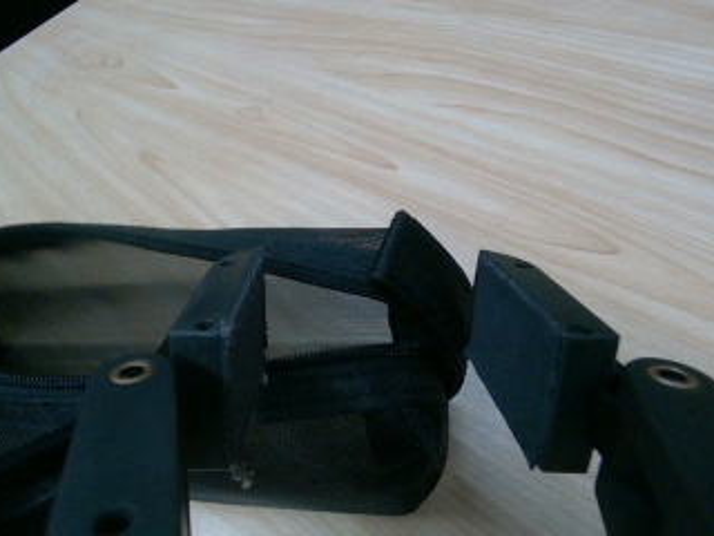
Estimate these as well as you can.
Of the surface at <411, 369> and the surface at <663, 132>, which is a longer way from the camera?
The surface at <663, 132>, I'd say.
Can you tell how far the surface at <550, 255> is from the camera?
I'd say 18.6 centimetres.
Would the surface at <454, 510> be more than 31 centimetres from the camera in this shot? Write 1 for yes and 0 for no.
0
